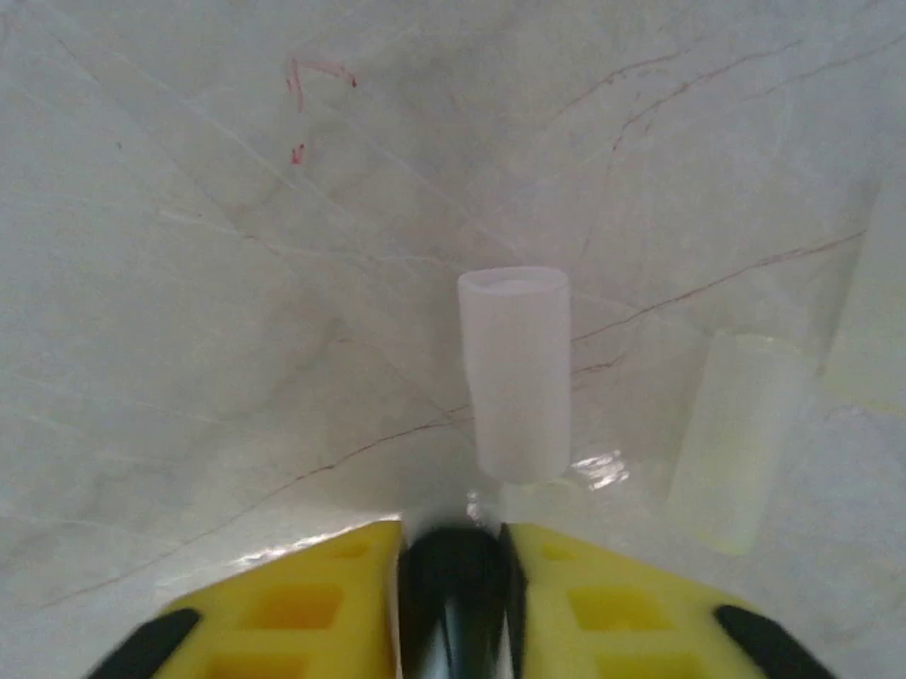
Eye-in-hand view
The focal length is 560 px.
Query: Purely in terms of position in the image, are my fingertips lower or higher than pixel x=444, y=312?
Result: lower
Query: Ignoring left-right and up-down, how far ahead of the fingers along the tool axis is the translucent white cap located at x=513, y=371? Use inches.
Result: 0.5 inches
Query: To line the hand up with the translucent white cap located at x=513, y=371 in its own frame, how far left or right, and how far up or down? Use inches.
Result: 0.4 inches right, then 1.1 inches up
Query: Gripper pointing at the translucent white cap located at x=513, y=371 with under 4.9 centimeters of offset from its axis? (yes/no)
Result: yes
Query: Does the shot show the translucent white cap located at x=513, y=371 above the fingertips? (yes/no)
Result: yes
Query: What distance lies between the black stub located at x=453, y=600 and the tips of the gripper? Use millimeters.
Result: 10 millimeters
